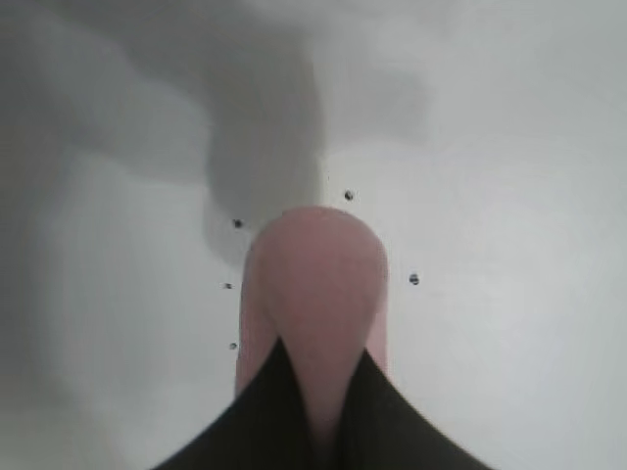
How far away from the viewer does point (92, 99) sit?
0.205 meters

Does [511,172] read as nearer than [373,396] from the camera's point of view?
No

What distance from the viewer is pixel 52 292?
0.236 m

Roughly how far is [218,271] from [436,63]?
12.6cm

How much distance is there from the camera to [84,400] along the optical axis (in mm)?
254

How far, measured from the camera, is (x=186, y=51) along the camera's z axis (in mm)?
195

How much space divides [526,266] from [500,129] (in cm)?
6.0

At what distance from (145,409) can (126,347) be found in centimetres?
3.6

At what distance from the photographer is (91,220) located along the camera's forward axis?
22.3 centimetres

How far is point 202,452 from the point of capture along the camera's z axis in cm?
6.6

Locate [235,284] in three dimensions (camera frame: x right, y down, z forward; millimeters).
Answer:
(-37, 27, 227)

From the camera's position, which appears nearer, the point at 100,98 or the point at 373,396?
the point at 373,396

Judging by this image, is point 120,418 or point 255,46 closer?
point 255,46

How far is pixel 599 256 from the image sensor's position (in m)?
0.209

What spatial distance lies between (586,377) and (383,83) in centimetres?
15.9

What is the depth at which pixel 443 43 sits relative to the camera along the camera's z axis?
7.34 inches

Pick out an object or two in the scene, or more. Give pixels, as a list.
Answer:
- peach [313, 295]

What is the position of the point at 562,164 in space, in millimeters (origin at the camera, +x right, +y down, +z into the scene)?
(96, -23, 198)
